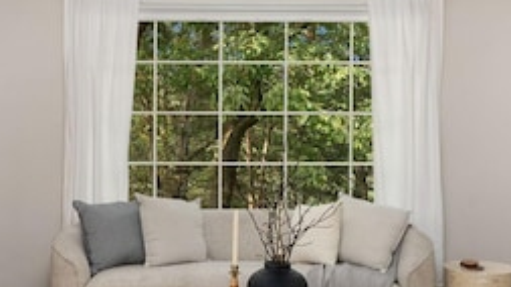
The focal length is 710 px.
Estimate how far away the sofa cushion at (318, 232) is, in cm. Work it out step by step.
Endpoints: (315, 206), (315, 264)
Physical size ≈ 35.5 cm
Size in the image = 264 - 206 = 58 px
Depth = focal length · physical size / size in the image = 710 · 35.5 / 58 = 434.6 cm
